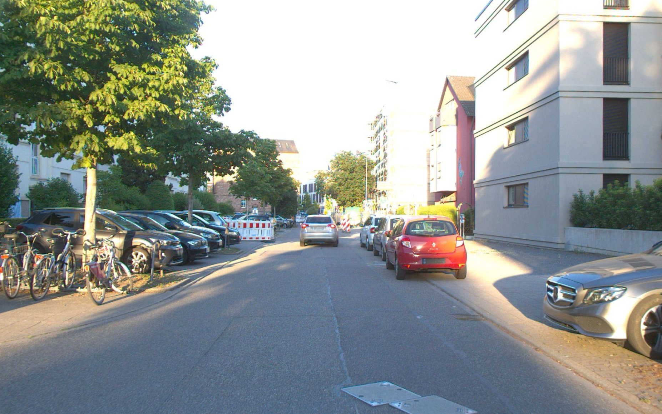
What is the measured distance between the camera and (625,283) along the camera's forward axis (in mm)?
6308

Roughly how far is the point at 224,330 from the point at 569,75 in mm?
19791

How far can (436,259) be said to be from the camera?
13.6 meters

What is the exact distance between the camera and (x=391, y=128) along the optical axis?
7446 cm

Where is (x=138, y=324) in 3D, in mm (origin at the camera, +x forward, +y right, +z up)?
(8570, -2841, -1651)

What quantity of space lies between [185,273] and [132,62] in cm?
546

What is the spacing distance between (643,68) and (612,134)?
2.83 meters

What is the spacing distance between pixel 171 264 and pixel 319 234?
11.6m

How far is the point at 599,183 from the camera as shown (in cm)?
2295

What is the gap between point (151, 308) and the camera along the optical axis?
9.90 meters

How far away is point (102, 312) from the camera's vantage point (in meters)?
9.44

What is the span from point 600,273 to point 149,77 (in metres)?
9.92

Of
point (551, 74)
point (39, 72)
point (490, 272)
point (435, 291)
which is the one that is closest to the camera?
point (39, 72)

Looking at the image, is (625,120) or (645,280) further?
(625,120)

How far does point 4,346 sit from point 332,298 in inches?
214

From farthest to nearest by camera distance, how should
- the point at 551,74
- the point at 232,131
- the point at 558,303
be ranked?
the point at 551,74 > the point at 232,131 > the point at 558,303

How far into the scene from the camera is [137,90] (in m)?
12.0

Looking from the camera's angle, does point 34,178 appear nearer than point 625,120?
No

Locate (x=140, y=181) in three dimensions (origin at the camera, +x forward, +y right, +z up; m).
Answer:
(44.15, -14.54, 1.82)

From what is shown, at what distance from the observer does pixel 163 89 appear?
1190cm

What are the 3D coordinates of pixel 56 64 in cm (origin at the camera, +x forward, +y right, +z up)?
(1147, -543, 269)

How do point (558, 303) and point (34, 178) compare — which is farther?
point (34, 178)

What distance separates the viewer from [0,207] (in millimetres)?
22148
